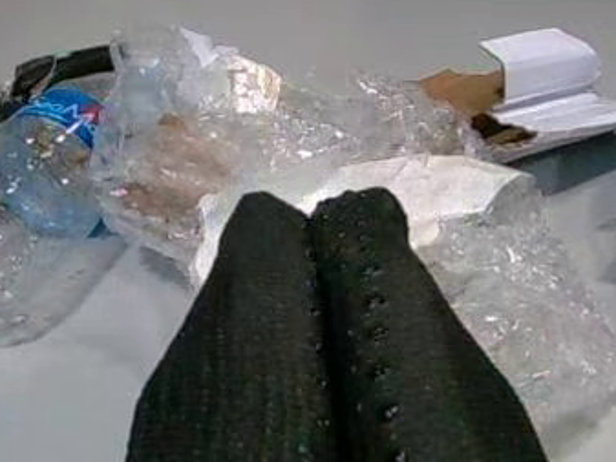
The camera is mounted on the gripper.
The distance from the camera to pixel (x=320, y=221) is 3.8 in.
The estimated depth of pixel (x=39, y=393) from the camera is 8.2 in.
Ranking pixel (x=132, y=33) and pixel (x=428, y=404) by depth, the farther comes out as pixel (x=132, y=33).
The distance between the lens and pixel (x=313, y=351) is 2.7 in.
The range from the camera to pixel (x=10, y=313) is 9.1 in.
